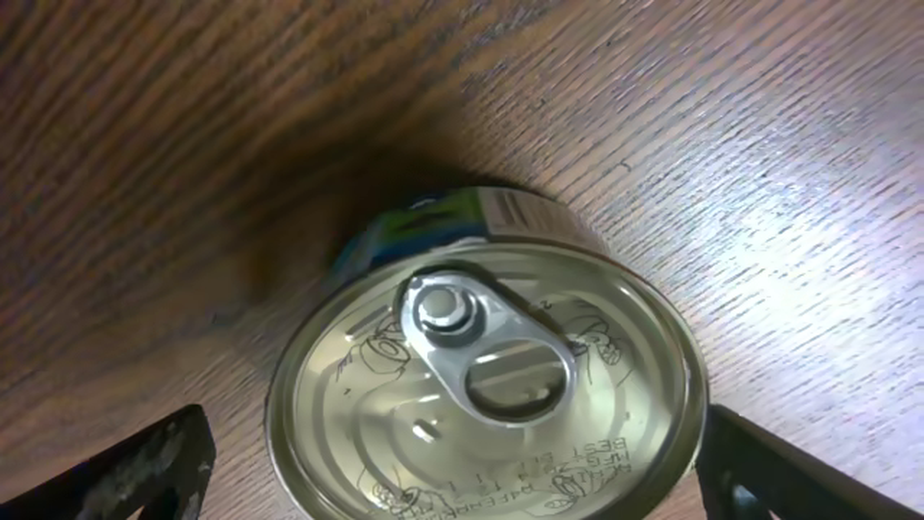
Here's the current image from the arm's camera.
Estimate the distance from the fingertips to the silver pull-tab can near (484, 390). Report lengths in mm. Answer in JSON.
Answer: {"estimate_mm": 19}
